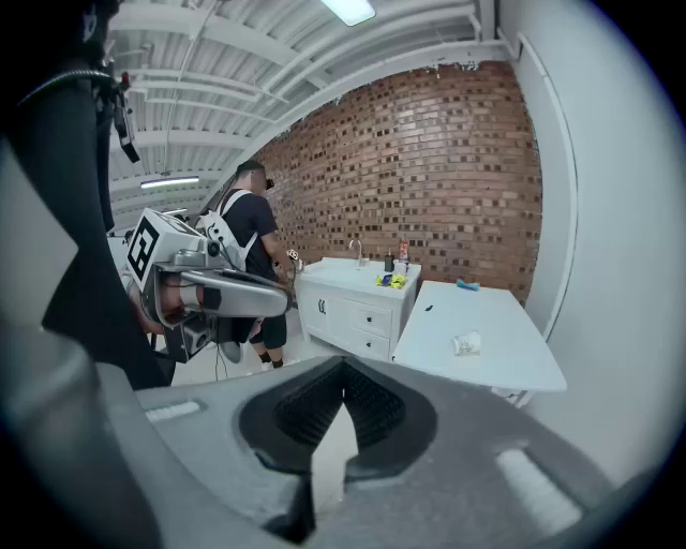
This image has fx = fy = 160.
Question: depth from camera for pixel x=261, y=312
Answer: 0.13 meters

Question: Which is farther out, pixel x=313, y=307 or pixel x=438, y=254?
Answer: pixel x=313, y=307

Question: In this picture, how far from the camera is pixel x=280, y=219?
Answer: 1.99 meters

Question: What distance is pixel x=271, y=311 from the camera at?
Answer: 0.14 meters

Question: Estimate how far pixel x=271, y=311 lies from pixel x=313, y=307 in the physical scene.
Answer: 1.24 meters

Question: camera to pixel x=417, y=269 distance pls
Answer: 1.16 meters

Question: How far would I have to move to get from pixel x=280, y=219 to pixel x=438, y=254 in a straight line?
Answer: 1.87 meters

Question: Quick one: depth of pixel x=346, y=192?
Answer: 1.38 meters

